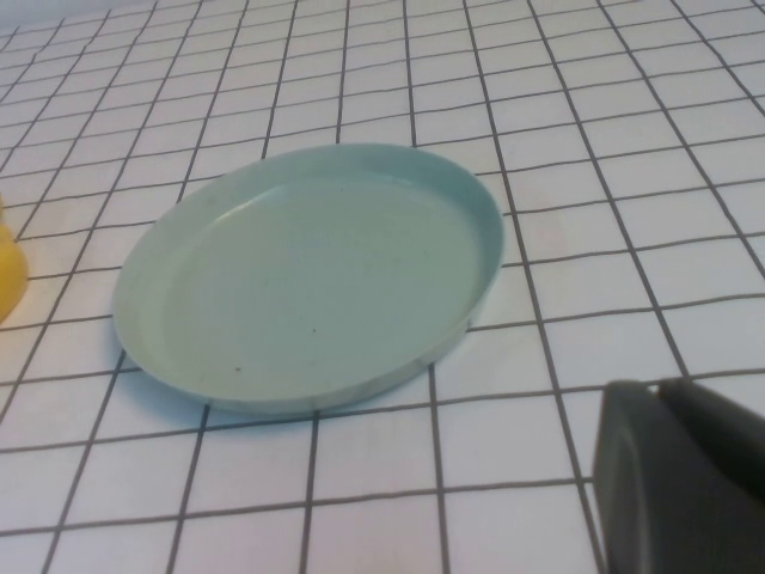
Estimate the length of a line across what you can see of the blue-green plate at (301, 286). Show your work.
Real size ≈ 19.6 cm
Edge pixels: (117, 332), (502, 229)
Size in pixels = sqrt((502 - 117)^2 + (332 - 229)^2) = 399 px
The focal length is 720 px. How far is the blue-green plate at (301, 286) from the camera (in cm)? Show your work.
Depth = focal length * real size / size in pixels = 720 * 19.6 / 399 = 35.4 cm
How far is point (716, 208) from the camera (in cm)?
38.4
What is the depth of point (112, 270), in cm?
42.8
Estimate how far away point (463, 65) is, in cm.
56.4
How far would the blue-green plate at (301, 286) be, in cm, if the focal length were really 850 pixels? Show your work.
Depth = focal length * real size / size in pixels = 850 * 19.6 / 399 = 41.8 cm
